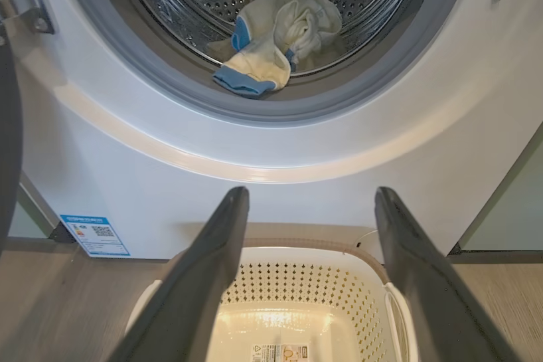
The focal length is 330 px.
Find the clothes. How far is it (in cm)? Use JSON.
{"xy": [279, 44], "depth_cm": 42.0}
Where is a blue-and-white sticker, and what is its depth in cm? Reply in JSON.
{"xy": [93, 236], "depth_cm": 49.2}
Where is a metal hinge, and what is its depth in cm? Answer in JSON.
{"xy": [16, 12], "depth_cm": 25.0}
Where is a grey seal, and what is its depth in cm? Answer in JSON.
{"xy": [316, 111], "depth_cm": 35.4}
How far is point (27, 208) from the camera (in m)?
0.44
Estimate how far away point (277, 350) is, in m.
0.47
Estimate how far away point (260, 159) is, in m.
0.40
